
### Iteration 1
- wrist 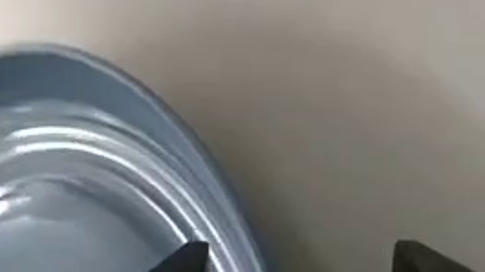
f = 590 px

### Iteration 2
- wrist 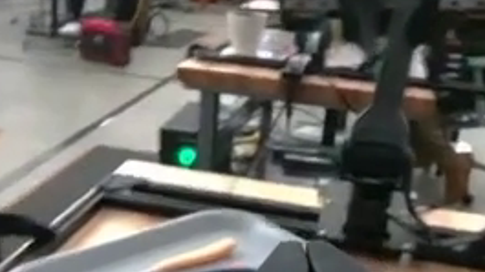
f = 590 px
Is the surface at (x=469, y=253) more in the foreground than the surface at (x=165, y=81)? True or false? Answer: true
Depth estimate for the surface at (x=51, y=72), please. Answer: 199.2 in
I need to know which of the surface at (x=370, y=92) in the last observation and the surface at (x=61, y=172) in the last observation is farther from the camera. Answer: the surface at (x=61, y=172) in the last observation
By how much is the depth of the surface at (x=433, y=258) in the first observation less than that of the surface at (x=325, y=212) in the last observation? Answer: 28.3 in
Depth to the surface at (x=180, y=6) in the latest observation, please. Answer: 238.8 in
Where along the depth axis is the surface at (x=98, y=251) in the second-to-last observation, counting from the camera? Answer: 7.2 in
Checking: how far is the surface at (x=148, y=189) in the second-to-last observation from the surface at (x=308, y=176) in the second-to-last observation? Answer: 1.9 in
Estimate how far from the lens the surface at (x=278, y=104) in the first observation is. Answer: 6.5 in
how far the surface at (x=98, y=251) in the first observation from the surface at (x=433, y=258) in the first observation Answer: 4.6 in
